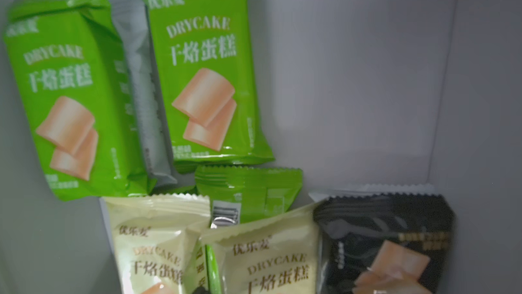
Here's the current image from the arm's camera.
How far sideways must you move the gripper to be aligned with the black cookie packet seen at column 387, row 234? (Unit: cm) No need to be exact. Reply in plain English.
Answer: Seen from the wrist camera, the black cookie packet seen at column 387, row 234 is offset from the fingertips by 5 cm right.
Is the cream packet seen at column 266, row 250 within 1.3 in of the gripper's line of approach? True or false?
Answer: true
